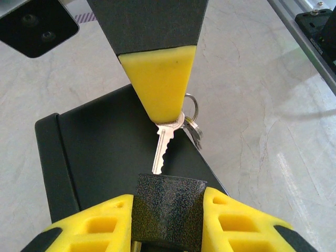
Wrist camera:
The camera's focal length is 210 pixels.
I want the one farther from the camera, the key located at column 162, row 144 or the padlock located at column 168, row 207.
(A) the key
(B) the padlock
A
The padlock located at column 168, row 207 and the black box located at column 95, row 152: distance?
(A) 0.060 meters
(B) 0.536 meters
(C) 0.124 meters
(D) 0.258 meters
A
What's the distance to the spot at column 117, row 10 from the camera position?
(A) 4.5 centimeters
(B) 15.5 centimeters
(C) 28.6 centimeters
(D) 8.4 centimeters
D
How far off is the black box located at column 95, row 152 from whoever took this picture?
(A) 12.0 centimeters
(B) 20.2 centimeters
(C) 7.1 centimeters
A
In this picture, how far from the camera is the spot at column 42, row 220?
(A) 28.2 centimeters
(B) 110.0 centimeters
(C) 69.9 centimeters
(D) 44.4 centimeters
A
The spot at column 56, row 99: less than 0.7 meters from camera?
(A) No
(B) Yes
B
